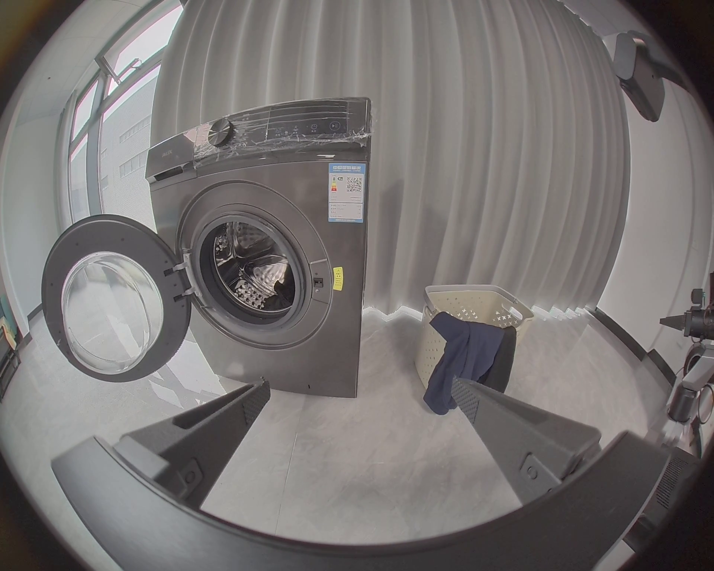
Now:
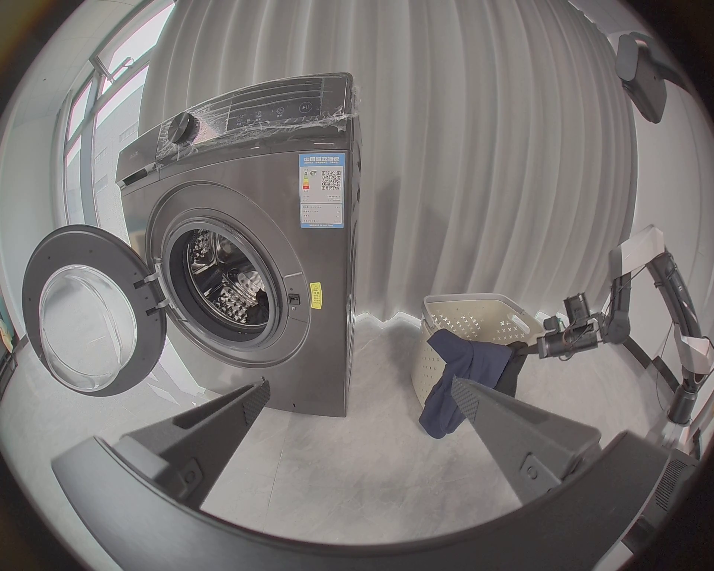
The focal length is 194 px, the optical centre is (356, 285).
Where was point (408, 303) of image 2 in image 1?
[411, 297]
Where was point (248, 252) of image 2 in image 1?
[280, 242]
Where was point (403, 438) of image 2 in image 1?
[409, 417]
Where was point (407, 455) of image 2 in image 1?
[414, 432]
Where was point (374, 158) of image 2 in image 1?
[379, 162]
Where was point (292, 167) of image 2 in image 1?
[323, 173]
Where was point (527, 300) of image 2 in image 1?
[523, 294]
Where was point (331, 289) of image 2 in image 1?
[351, 273]
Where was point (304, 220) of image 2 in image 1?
[331, 216]
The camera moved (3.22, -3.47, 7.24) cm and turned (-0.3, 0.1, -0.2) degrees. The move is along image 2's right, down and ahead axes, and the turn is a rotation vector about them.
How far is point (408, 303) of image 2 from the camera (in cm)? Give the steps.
Same point in image 1: (411, 297)
Lens distortion: small
With the camera's turn undone = (411, 297) rotated by (0.3, -0.1, 0.2) degrees = (411, 296)
Disparity in y = 296 - 303 = -7 px, too small to triangulate
Depth: about 107.0 cm
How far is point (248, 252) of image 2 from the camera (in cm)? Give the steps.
Same point in image 1: (280, 242)
Lens distortion: too large to triangulate
Depth: about 31.6 cm
